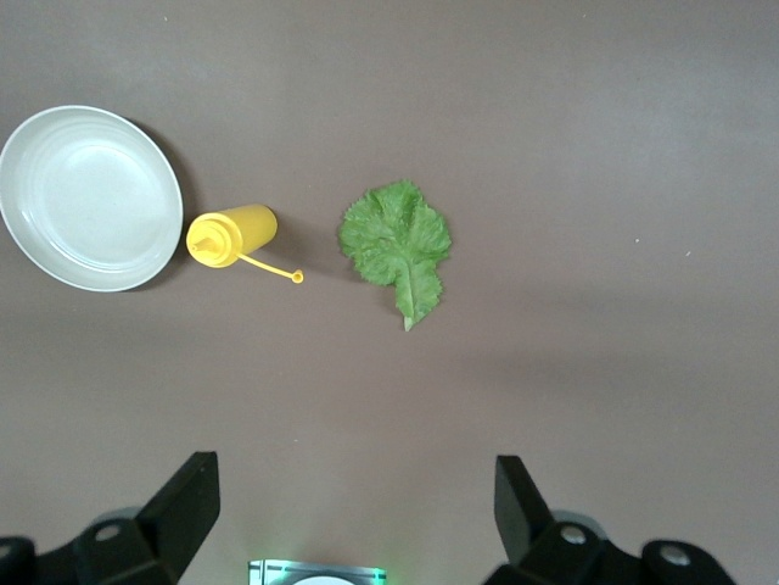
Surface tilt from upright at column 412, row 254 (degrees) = 86
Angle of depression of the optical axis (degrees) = 75
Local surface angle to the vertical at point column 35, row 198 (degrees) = 68
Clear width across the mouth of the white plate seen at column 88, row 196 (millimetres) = 185
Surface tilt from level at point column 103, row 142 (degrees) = 14
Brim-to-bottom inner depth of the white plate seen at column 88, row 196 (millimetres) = 20
